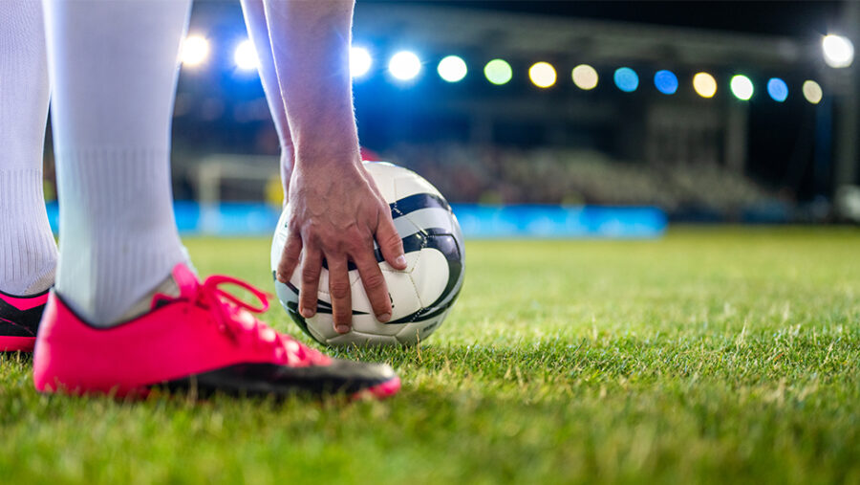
closer to viewer the soccer ball vs the pink soccer cleat located at 191,350 - The pink soccer cleat.
breadth of the soccer ball - 220 mm.
physical length of the pink soccer cleat located at 191,350 - 291 mm.
